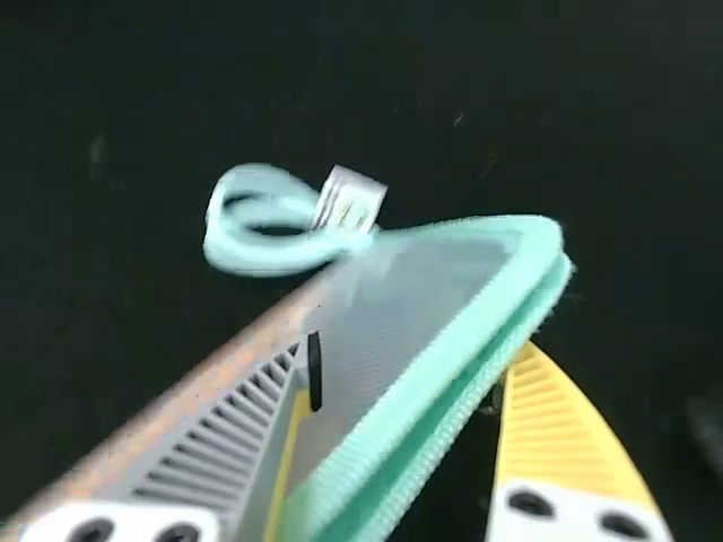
the point at (x=31, y=19) vs the point at (x=23, y=244), which is further away
=> The point at (x=31, y=19).
How far away from the viewer does the point at (x=142, y=522) sit?
=> 7.2 cm.
What's the depth to the point at (x=703, y=193)?
=> 33.9 cm.
Is the small white tag at (x=349, y=201) farther from the camera than the point at (x=61, y=330), or is it the other way around?
=> The small white tag at (x=349, y=201).
what depth is the point at (x=55, y=110) at
=> 27.7 cm.
Could you estimate how far the point at (x=357, y=207) is from the camera?
=> 28.0 cm.
How far off is the small white tag at (x=349, y=201) from the point at (x=55, y=110)?
=> 16.5 cm.
If you measured straight from the point at (x=142, y=522) to the point at (x=23, y=244) with a ruler, what would you get?
=> 21.8 cm.
